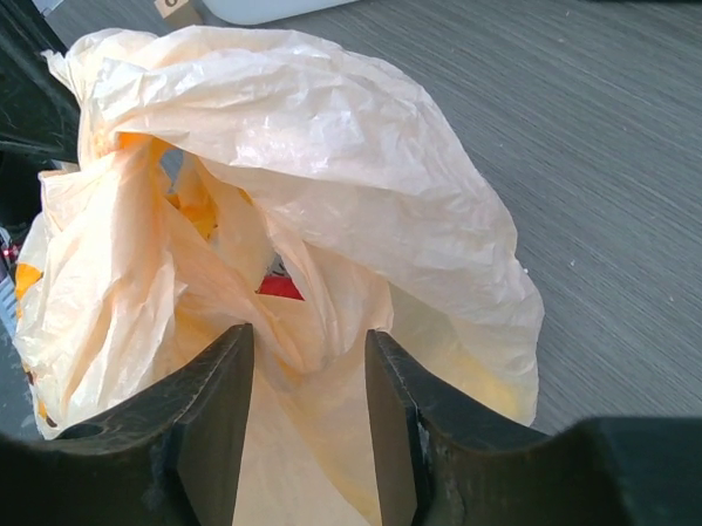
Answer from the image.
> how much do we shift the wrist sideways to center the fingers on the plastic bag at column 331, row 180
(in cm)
Right 0.7 cm.
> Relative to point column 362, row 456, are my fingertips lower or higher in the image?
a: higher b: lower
a: higher
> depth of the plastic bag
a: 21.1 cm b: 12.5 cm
b: 12.5 cm
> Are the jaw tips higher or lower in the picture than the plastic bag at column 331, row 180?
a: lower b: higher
a: lower
